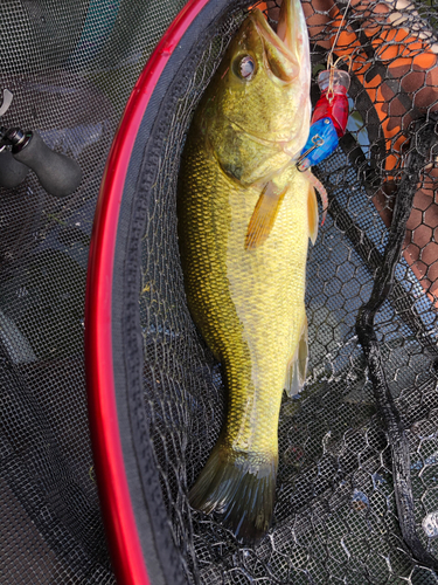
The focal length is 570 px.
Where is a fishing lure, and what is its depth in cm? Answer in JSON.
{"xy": [327, 116], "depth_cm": 33.9}
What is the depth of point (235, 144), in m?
0.310
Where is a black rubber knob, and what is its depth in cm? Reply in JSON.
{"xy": [48, 165], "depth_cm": 28.6}
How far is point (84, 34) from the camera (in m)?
0.347
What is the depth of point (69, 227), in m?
0.358
